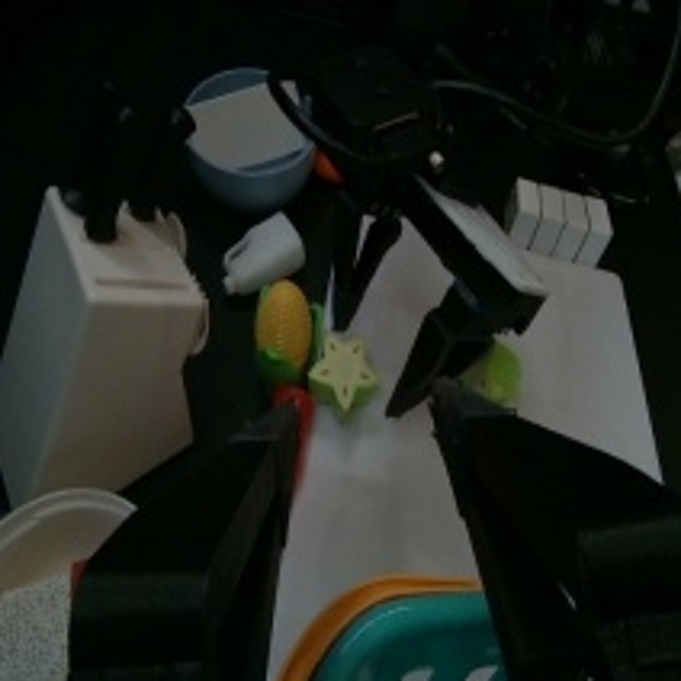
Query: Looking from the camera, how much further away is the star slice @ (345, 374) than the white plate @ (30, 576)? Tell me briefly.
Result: Roughly 9.9 centimetres farther from the camera.
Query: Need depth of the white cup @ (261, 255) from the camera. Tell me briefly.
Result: 41.9 centimetres or so.
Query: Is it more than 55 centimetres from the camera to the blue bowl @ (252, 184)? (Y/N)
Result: N
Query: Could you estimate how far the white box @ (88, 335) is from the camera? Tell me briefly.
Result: The depth is 24.5 centimetres.
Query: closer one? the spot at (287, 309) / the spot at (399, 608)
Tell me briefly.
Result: It looks like the spot at (399, 608) is nearer.
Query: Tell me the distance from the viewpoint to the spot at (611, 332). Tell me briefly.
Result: 46.1 centimetres from the camera.
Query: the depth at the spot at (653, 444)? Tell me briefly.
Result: I'd say 40.9 centimetres.
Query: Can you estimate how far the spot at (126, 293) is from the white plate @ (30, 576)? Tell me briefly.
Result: Looks like 13.1 centimetres.
